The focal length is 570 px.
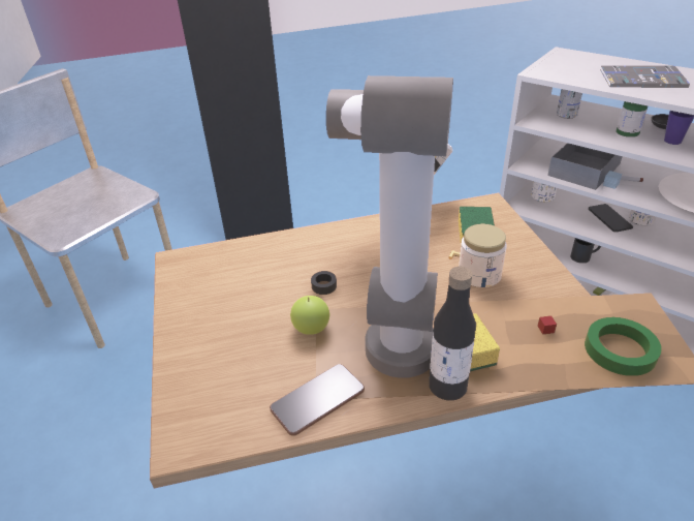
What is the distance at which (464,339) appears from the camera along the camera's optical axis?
0.82m

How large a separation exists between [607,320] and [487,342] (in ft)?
0.72

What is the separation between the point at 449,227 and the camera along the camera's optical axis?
1262 millimetres

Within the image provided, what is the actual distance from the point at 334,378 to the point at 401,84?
48.2 centimetres

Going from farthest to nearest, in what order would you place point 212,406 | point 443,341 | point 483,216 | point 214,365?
point 483,216
point 214,365
point 212,406
point 443,341

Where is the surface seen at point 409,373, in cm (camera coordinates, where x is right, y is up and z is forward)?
(10.0, -18.1, 92.6)

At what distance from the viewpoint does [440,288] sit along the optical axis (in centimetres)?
110.6

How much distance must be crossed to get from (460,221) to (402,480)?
824 mm

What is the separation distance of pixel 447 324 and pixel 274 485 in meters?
1.06

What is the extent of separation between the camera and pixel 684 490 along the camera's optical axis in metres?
1.61

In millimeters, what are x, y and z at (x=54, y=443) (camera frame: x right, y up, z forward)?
(-925, -580, 1764)

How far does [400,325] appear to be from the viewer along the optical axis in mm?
883

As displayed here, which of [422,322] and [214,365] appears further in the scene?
[214,365]

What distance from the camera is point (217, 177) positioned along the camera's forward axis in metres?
2.30

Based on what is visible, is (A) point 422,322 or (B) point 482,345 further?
(B) point 482,345

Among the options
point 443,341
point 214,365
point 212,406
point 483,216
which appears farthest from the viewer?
point 483,216

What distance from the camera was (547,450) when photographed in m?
1.71

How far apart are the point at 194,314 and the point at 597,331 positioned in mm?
709

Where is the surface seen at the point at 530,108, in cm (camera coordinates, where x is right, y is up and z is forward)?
(61.4, 51.1, 196.1)

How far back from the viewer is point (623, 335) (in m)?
1.00

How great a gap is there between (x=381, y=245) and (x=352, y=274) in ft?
1.10

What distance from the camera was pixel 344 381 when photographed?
92.2 centimetres
